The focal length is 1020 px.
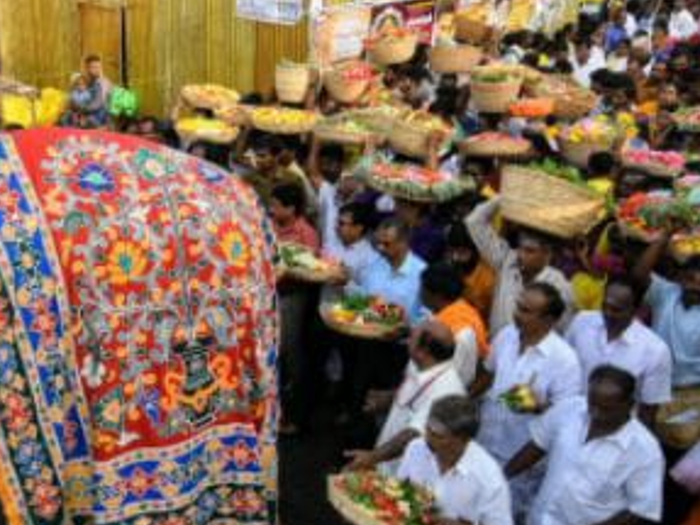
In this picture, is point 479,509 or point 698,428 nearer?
point 479,509

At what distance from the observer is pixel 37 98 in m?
11.4

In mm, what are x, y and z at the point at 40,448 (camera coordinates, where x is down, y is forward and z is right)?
(806, 4316, -1346)

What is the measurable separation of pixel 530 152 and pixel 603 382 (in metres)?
3.78

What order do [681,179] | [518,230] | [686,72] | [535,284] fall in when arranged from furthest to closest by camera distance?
[686,72]
[681,179]
[518,230]
[535,284]

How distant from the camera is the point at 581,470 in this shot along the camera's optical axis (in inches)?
167

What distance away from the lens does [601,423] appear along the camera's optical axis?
13.7 ft

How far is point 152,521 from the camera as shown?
4.71 metres

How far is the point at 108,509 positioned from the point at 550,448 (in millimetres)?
2017

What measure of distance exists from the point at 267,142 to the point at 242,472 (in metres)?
3.92

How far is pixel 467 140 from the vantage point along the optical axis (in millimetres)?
7602

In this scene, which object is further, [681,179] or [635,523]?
[681,179]

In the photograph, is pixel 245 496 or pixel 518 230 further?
pixel 518 230

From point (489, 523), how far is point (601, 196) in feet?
8.43

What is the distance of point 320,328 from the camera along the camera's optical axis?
6.51m

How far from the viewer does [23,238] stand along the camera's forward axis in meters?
4.17

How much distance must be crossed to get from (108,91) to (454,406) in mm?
7685

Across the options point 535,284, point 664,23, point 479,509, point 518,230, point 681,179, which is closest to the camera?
point 479,509

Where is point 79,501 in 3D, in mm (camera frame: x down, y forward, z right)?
(1083, 4511, -1227)

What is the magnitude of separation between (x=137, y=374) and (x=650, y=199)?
130 inches

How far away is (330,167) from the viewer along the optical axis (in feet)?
24.3

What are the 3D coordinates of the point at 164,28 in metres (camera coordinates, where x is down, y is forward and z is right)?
(-2.87, 12.39, -2.28)

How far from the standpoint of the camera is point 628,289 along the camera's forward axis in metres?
4.85
